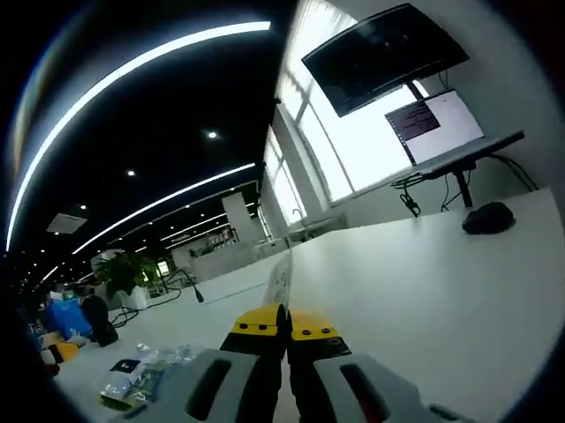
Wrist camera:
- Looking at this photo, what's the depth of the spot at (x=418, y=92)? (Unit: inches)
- 18.9 inches
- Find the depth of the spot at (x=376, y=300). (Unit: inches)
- 7.8 inches
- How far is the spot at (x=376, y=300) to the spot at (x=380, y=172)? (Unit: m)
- 1.339 meters
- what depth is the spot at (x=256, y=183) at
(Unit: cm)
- 510.0 centimeters
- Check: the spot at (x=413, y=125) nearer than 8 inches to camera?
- no
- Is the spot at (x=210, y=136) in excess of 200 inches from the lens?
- no
